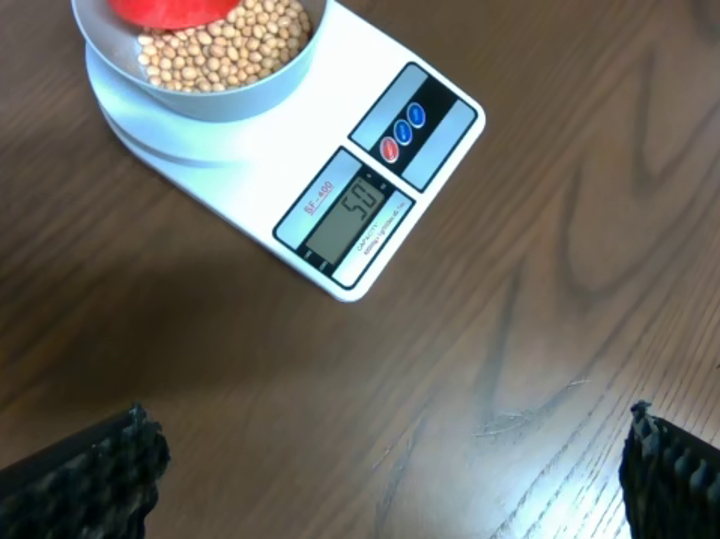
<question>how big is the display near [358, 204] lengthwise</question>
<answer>about 5.0 centimeters</answer>
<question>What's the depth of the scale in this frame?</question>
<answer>about 28.0 centimeters</answer>
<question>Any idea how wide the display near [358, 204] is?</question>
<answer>about 2.1 centimeters</answer>
